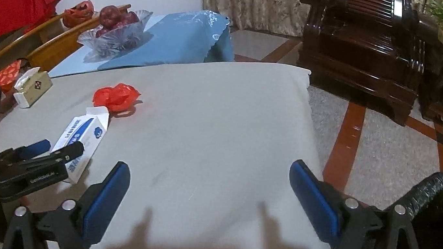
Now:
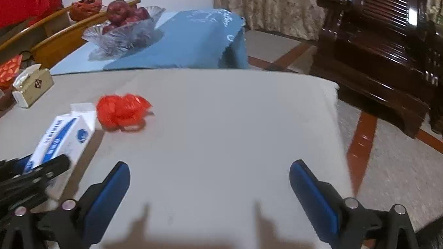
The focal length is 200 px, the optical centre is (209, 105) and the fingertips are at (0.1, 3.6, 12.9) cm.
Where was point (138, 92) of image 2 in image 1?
[128, 83]
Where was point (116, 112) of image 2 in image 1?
[110, 100]
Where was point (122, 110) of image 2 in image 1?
[115, 97]
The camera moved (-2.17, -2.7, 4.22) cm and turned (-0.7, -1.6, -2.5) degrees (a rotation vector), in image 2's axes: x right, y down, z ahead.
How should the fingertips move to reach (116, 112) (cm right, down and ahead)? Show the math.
Match in image 1: (110, 100)
Lens distortion: large, but it has little effect on this depth
With the camera's turn undone = (110, 100) rotated by (0.7, 1.6, 2.5) degrees = (117, 93)
Parallax in y = 93 - 112 = -19 px
Pixels from centre = 93 - 105 = -12 px
Depth = (focal length × move down - pixels from centre × move ahead) / parallax = (200 × (-2.7) - (-12) × 4.22) / (-19) = (-540 - (-50.64)) / (-19) = -489.36 / (-19) = 25.8 cm
Right of the camera ≈ -13.1 cm
Down from the camera ≈ 1.0 cm
From the fingertips = (right, down, depth) - fingertips = (-13.1, 1.0, 25.8) - (0.1, 3.6, 12.9) = (-13.2, -2.6, 12.9) cm
If I closed now, would that point be between the fingertips? no
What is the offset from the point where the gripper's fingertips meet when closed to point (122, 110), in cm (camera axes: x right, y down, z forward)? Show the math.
Match in image 1: (115, 97)
Lens distortion: too large to triangulate
Depth ≈ 24.6 cm
Right of the camera ≈ -11.5 cm
Down from the camera ≈ 0.7 cm
From the fingertips = (right, down, depth) - fingertips = (-11.5, 0.7, 24.6) - (0.1, 3.6, 12.9) = (-11.6, -2.9, 11.7) cm
If I closed now, would that point be between the fingertips? no
